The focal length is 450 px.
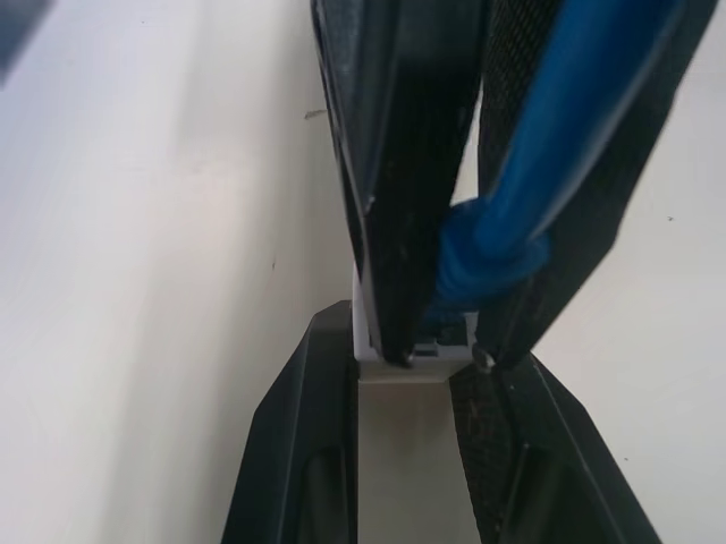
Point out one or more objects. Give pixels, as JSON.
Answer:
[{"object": "white coupler", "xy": [365, 331]}]

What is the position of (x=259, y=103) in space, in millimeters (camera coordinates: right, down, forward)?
(-31, -50, 131)

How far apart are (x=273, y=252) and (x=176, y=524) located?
6.5 centimetres

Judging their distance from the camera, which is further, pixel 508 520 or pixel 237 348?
pixel 237 348

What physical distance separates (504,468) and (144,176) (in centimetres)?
11.5

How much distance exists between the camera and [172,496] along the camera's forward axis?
95mm

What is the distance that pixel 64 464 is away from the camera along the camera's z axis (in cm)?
9.9

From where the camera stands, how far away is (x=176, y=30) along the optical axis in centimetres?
14.2

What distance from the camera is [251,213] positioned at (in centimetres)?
11.9

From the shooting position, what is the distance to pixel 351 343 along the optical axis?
74 mm

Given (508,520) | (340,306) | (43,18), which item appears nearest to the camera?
(508,520)

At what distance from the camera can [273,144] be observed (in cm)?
12.6

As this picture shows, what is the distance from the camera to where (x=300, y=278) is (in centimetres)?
11.2

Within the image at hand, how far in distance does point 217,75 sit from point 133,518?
120mm

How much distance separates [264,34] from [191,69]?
0.084ft

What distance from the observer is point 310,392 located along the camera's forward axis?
0.065 metres

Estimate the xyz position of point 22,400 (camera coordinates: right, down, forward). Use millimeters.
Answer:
(-80, 30, 104)

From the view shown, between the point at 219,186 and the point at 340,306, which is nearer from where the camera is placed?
the point at 340,306
